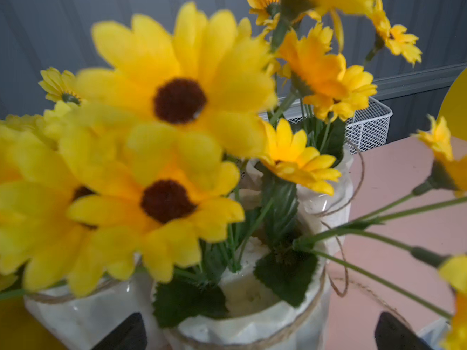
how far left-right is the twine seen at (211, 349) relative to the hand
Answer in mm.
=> 18 millimetres left
